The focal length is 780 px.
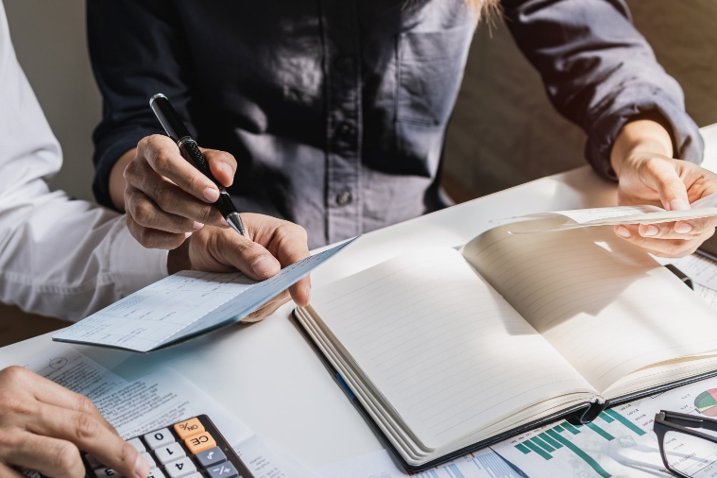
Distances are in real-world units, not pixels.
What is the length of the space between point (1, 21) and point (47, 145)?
16cm

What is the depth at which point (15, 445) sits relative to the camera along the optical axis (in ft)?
1.82

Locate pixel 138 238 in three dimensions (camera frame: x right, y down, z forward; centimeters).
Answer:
(-24, 0, 84)

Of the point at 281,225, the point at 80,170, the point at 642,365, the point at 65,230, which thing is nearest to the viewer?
the point at 642,365

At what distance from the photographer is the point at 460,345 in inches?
28.2

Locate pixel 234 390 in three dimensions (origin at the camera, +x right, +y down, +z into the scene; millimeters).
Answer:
(-113, 139, 710)

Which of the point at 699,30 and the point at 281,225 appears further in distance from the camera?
the point at 699,30

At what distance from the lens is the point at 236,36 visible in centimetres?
106

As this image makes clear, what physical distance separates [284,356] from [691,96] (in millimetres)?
987

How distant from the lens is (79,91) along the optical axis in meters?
1.60

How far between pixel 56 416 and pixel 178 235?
0.29m

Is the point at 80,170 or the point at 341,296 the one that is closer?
the point at 341,296

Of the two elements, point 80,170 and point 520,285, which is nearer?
point 520,285

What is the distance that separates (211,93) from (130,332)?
1.83 ft

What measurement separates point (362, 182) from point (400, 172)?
6 centimetres

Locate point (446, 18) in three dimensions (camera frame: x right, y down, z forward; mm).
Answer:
(124, -314, 1130)

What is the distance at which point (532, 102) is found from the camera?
1859mm

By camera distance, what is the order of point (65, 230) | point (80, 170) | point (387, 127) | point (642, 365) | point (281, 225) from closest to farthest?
1. point (642, 365)
2. point (281, 225)
3. point (65, 230)
4. point (387, 127)
5. point (80, 170)

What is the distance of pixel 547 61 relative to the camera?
116 centimetres

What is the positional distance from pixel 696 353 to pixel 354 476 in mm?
324

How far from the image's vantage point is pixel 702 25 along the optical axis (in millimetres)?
1326

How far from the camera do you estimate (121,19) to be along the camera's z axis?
1.06 m

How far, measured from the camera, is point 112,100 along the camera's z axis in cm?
105
